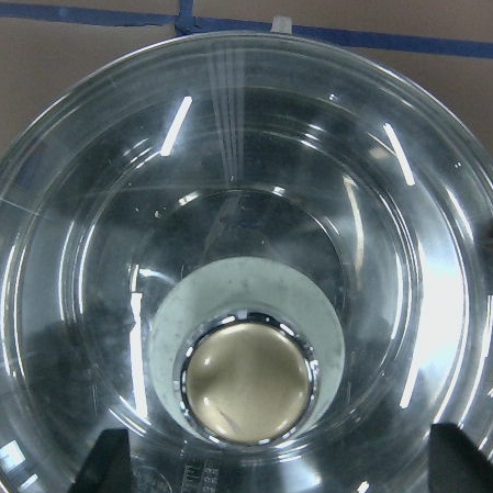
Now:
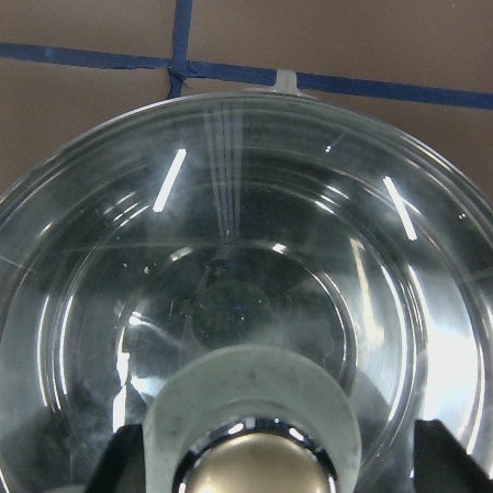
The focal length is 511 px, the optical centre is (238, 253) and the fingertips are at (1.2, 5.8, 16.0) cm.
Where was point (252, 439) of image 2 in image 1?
[243, 328]
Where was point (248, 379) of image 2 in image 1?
[242, 286]
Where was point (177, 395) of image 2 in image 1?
[179, 302]
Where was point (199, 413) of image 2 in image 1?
[198, 315]
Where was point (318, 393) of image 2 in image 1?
[306, 300]
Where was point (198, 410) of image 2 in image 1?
[197, 313]
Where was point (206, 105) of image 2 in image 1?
[206, 45]
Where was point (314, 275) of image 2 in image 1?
[315, 218]
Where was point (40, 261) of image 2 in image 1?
[56, 206]
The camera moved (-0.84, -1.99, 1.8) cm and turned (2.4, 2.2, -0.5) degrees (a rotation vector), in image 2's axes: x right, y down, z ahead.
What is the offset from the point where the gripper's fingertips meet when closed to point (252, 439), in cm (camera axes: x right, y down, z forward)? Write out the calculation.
Match in image 1: (243, 328)
Lens distortion: small
With the camera's turn undone = (243, 328) rotated by (-2.4, -2.2, 0.5) degrees = (223, 350)
Parallax in y = 350 - 439 = -89 px
Pixels from centre = 350 - 253 = 97 px
Depth = (focal length * move down - pixels from centre * move ahead) / parallax = (511 * (-1.99) - 97 * 1.8) / (-89) = (-1016.89 - 174.6) / (-89) = -1191.49 / (-89) = 13.4 cm
Right of the camera = (x - centre x) * depth / focal length = (252 - 238) * 13.4 / 511 = 0.4 cm
Down from the camera = (y - centre y) * depth / focal length = (439 - 253) * 13.4 / 511 = 4.9 cm
Offset = (right, down, depth) - fingertips = (0.4, 4.9, 13.4) - (1.2, 5.8, 16.0) = (-0.8, -0.9, -2.6) cm
Between the fingers? maybe
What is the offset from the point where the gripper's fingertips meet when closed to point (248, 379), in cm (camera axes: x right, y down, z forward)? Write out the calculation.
Match in image 1: (242, 286)
Lens distortion: small
With the camera's turn undone = (242, 286) rotated by (-2.4, -2.2, 0.5) degrees = (222, 308)
Parallax in y = 308 - 379 = -71 px
Pixels from centre = 308 - 253 = 55 px
Depth = (focal length * move down - pixels from centre * move ahead) / parallax = (511 * (-1.99) - 55 * 1.8) / (-71) = (-1016.89 - 99) / (-71) = -1115.89 / (-71) = 15.7 cm
Right of the camera = (x - centre x) * depth / focal length = (248 - 238) * 15.7 / 511 = 0.3 cm
Down from the camera = (y - centre y) * depth / focal length = (379 - 253) * 15.7 / 511 = 3.9 cm
Offset = (right, down, depth) - fingertips = (0.3, 3.9, 15.7) - (1.2, 5.8, 16.0) = (-0.9, -1.9, -0.3) cm
Between the fingers? no
